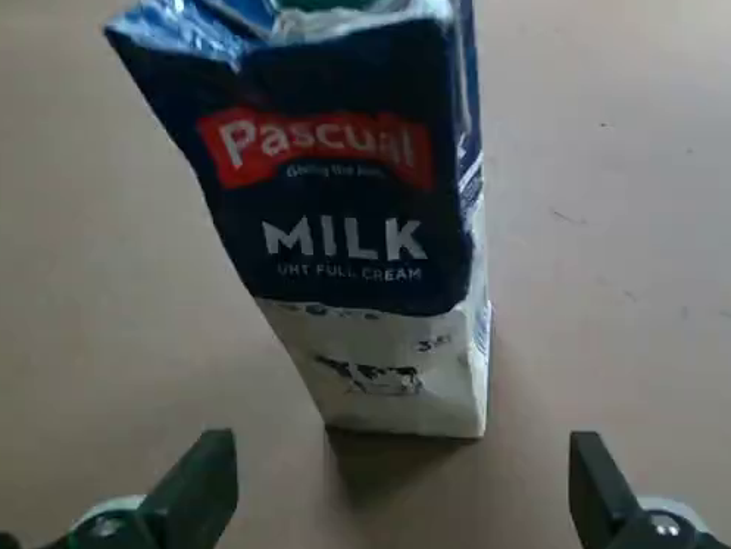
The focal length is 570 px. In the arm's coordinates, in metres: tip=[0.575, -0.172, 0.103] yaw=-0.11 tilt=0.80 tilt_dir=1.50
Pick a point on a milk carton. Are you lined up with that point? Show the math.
Milk carton: at (352, 177)
Where the gripper would land if lowered vertically: (429, 522)
Offset right in the picture ≈ -0.010 m
Offset up in the picture ≈ 0.041 m
Picture right, in the arm's axes = (cos(yaw), sin(yaw)) = (cos(-0.11), sin(-0.11)) = (0.994, -0.110)
Picture up, in the arm's axes = (-sin(yaw), cos(yaw)) = (0.110, 0.994)
Move = offset right × picture right + offset up × picture up = -0.010 × (0.994, -0.110) + 0.041 × (0.110, 0.994) = (-0.005, 0.042) m
Target = tip + move = (0.575, -0.172) + (-0.005, 0.042) = (0.570, -0.130) m
Distance to move = √((-0.005)² + 0.042²) = 0.042 m
Lined up (within 0.02 m)? 0.042 ≥ 0.02, so no
